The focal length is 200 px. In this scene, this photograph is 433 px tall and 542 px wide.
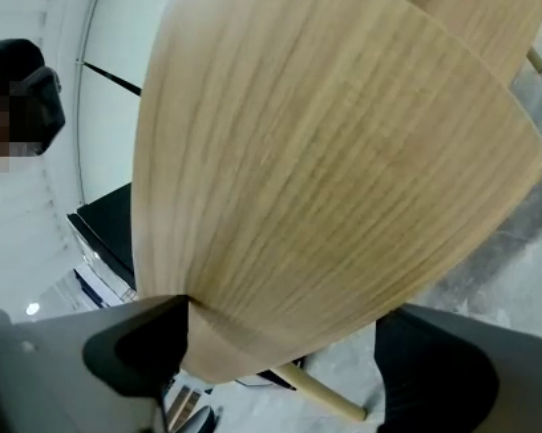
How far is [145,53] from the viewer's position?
93.8 cm

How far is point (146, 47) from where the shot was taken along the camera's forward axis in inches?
35.87

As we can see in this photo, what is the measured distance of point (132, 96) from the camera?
110.8 cm

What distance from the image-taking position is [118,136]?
1.322 meters

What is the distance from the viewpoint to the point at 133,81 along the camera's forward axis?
1.071 meters

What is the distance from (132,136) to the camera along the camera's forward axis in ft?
4.174

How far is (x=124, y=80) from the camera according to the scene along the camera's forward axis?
1082mm

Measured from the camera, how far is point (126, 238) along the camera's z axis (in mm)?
667

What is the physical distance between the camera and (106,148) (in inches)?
56.52
